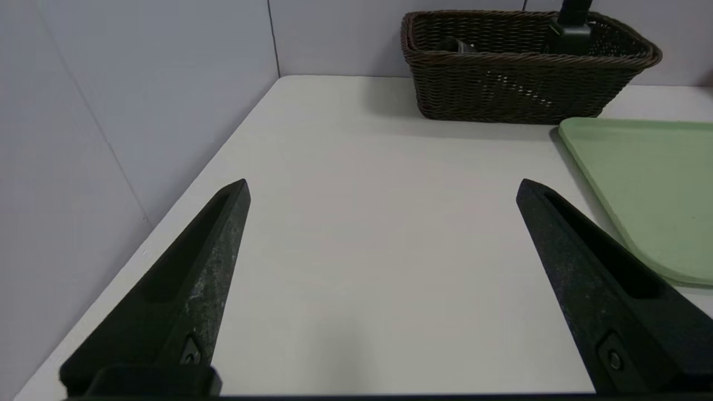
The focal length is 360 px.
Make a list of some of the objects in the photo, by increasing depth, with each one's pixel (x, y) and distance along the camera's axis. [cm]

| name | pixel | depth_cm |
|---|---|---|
| black plastic object | [632, 332] | 6.9 |
| black plastic object | [172, 316] | 6.9 |
| green tray | [653, 180] | 36.4 |
| brown wicker basket | [508, 79] | 43.2 |
| black plastic object | [569, 33] | 44.4 |
| black plastic object | [451, 44] | 56.8 |

